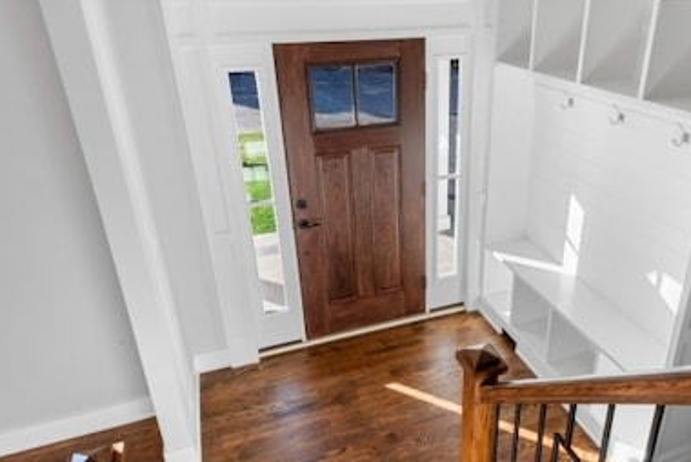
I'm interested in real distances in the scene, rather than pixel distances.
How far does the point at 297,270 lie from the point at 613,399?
2.58 metres

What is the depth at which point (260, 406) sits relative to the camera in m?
3.21

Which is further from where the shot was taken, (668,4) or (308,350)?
(308,350)

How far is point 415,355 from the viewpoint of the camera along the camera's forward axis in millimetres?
3479

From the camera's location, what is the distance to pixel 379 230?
11.4ft

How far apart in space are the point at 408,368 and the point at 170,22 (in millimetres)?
2306

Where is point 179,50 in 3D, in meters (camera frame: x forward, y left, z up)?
(2.78, 0.79, 0.88)

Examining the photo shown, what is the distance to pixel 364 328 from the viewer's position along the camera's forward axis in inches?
147

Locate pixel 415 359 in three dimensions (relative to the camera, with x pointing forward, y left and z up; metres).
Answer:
(3.45, -0.46, -0.82)

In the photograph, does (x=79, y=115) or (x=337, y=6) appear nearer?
(x=79, y=115)

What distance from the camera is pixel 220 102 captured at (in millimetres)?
2953

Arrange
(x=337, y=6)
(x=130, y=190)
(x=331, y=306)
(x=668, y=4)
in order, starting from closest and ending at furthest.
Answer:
(x=668, y=4) → (x=130, y=190) → (x=337, y=6) → (x=331, y=306)

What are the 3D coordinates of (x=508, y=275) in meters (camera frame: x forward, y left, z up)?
(3.73, -1.16, -0.32)

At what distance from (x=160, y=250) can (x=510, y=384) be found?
7.26 feet

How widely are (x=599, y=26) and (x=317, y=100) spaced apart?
1.52m

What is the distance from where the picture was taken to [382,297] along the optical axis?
3.67m

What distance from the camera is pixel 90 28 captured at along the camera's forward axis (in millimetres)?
2091

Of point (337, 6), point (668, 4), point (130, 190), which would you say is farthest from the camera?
point (337, 6)

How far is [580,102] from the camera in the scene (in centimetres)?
281

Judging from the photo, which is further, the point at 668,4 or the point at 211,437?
the point at 211,437

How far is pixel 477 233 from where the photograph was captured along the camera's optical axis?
360 centimetres

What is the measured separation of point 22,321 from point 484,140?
264 centimetres

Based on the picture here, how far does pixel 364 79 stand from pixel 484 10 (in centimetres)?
80
